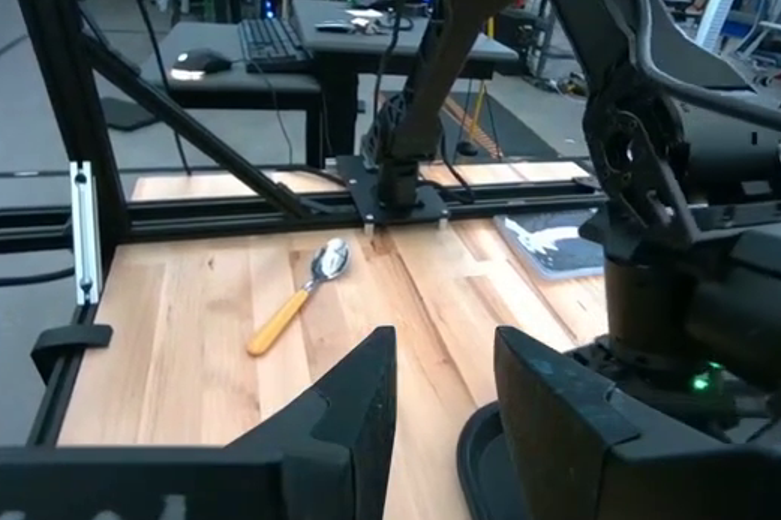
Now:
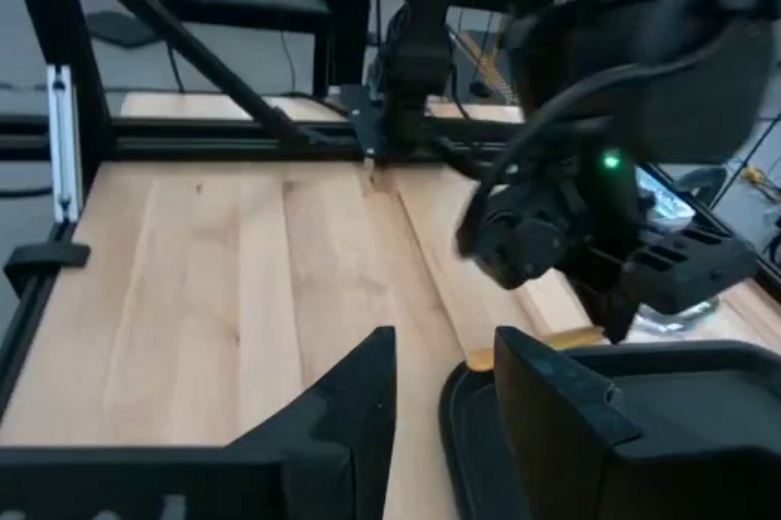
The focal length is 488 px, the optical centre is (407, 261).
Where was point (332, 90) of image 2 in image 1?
[328, 162]
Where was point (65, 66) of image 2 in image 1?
[86, 161]
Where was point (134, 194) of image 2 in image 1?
[150, 273]
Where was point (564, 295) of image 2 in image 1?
[566, 340]
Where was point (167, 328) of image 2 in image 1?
[189, 401]
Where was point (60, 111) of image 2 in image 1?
[82, 201]
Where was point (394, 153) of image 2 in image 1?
[392, 217]
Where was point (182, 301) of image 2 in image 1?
[202, 373]
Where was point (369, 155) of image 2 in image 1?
[369, 220]
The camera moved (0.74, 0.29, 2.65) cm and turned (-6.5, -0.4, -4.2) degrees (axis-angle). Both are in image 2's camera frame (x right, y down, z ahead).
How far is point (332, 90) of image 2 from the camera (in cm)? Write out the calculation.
Match in image 1: (328, 162)
Lens distortion: small
Without the rotation = (328, 162) rotated by (6.5, 0.4, 4.2) degrees = (339, 97)
Disparity in x = 339 − 332 = 7 px, too small to triangulate
Depth ≈ 73.1 cm
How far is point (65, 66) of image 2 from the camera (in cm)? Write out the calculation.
Match in image 1: (86, 161)
Lens distortion: small
Without the rotation = (86, 161) rotated by (6.5, 0.4, 4.2) degrees = (91, 78)
Disparity in x = 91 − 65 = 26 px
Pixels from centre = 91 − 407 = -316 px
Depth = (focal length × move right − pixels from centre × move ahead) / disparity = (488 × 0.74 − (-316) × 2.65) / 26 = (361.12 − (-837.4)) / 26 = 1198.52 / 26 = 46.1 cm
